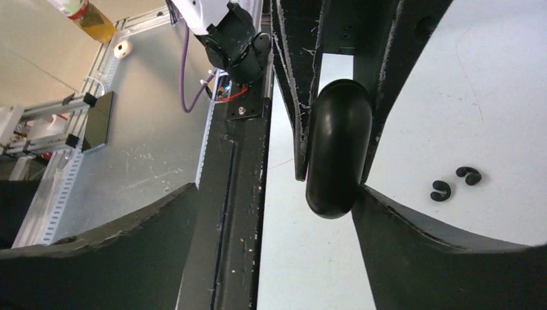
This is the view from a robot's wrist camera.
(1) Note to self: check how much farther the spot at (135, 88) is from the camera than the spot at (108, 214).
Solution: Just about 145 mm.
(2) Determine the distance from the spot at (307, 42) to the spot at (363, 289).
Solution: The distance is about 323 mm.
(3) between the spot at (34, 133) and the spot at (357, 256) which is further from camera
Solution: The spot at (34, 133).
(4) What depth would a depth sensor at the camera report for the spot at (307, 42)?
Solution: Around 111 mm.
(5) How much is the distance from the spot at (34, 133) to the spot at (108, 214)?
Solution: approx 444 mm
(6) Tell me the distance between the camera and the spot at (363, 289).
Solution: Depth: 339 mm.
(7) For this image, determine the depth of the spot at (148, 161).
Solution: Roughly 559 mm from the viewpoint.
